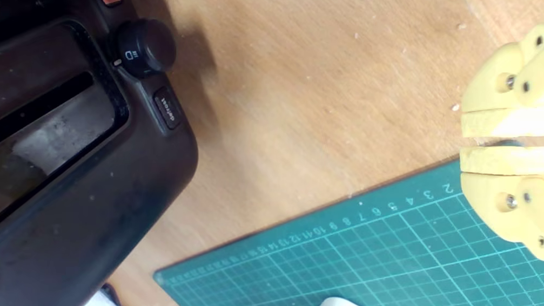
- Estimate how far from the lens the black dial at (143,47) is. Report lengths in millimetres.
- The range from the camera to the black dial at (143,47) is 260mm.
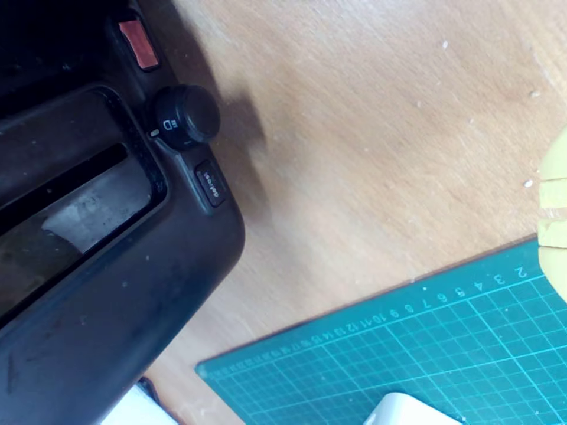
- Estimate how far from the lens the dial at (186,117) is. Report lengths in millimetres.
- The range from the camera to the dial at (186,117) is 265mm.
